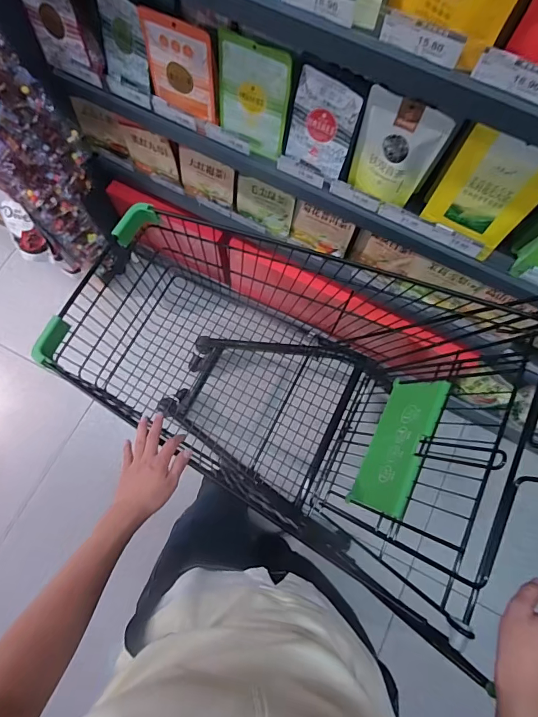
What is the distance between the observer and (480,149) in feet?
1.953

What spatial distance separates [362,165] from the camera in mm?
722

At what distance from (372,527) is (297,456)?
294mm

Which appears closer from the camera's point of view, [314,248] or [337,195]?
[337,195]

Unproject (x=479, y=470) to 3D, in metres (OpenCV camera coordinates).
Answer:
(0.299, 0.158, 0.561)

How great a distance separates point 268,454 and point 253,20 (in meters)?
0.846

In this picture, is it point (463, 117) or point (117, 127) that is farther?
point (117, 127)

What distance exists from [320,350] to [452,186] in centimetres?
48.7

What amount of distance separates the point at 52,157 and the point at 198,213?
0.354 meters

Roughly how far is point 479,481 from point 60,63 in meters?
1.096

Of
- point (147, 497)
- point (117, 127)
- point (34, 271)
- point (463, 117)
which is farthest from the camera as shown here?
point (34, 271)

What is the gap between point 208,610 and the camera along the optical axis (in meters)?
0.399

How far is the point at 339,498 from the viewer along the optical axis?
2.653ft

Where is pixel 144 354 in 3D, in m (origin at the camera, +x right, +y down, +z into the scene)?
(-0.296, -0.010, 0.942)

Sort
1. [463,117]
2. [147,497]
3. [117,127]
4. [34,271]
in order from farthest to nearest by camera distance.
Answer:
[34,271], [117,127], [463,117], [147,497]

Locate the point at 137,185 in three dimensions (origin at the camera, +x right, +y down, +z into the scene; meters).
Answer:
(-0.377, -0.497, 1.137)

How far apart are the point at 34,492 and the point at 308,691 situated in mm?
1251

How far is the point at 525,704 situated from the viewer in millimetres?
377

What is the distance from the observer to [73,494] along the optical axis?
1.293m

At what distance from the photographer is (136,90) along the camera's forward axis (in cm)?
79.8

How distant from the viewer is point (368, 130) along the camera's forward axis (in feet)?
2.158

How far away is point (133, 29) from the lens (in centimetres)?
71.4

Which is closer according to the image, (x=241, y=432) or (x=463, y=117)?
(x=463, y=117)
